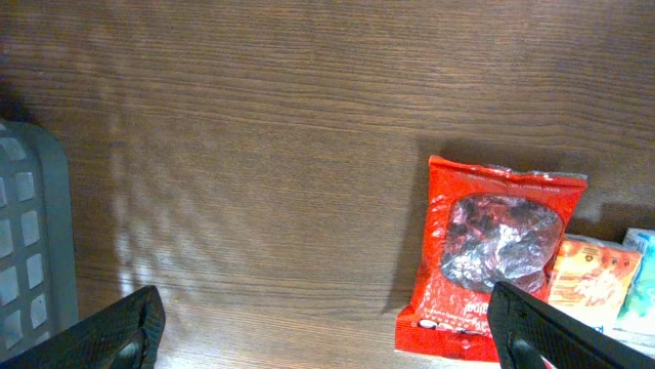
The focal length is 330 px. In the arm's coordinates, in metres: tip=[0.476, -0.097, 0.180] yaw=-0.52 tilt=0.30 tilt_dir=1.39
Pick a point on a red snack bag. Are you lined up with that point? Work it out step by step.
Red snack bag: at (501, 209)
Where the gripper would land: (351, 186)
Gap right in the picture ≈ 0.112 m
Gap up in the picture ≈ -0.008 m
Picture right, in the arm's axes = (cos(yaw), sin(yaw)) = (cos(-0.52), sin(-0.52)) = (0.868, -0.497)
Picture up, in the arm's axes = (-sin(yaw), cos(yaw)) = (0.497, 0.868)
Move = gap right × picture right + gap up × picture up = 0.112 × (0.868, -0.497) + (-0.008) × (0.497, 0.868) = (0.093, -0.063) m
Goal = tip + move = (0.476, -0.097) + (0.093, -0.063) = (0.569, -0.160) m
Length of the move = √(0.093² + (-0.063)²) = 0.112 m
Lined up (within 0.02 m)? 0.112 ≥ 0.02, so no
